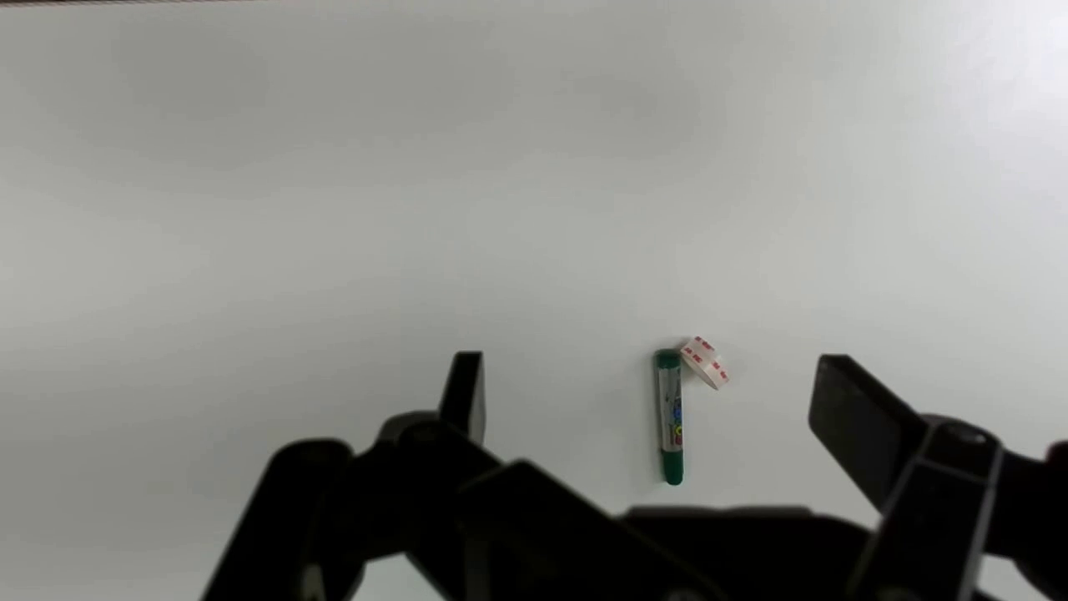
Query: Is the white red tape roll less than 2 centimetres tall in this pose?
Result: no
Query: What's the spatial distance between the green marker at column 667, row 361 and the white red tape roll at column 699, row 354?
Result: around 2.7 centimetres
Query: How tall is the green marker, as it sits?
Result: around 1.9 centimetres
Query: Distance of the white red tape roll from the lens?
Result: around 48.4 centimetres
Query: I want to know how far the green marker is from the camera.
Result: around 49.8 centimetres
